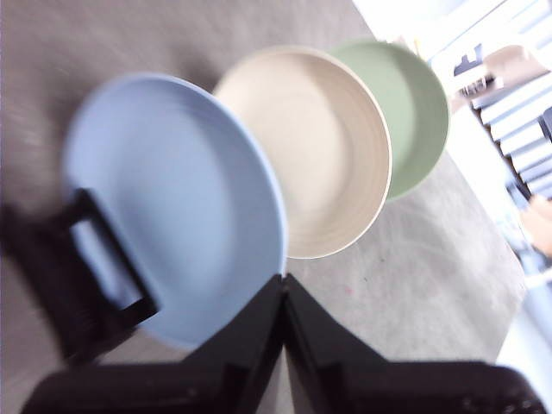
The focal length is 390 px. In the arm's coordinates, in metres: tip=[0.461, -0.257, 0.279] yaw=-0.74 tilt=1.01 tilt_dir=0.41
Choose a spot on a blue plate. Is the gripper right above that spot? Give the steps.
Blue plate: pixel (172, 198)
Where the gripper would land: (107, 384)
Offset right in the image ≈ 0.001 m
Offset up in the image ≈ 0.119 m
Image right, in the arm's axes = (cos(yaw), sin(yaw)) = (cos(-0.74), sin(-0.74)) = (0.738, -0.674)
Image up, in the arm's axes = (-sin(yaw), cos(yaw)) = (0.674, 0.738)
Move = offset right × image right + offset up × image up = 0.001 × (0.738, -0.674) + 0.119 × (0.674, 0.738) = (0.081, 0.087) m
Goal = tip + move = (0.461, -0.257) + (0.081, 0.087) = (0.542, -0.170) m
Distance to move = √(0.081² + 0.087²) = 0.119 m
Lined up (within 0.02 m)? 0.119 ≥ 0.02, so no
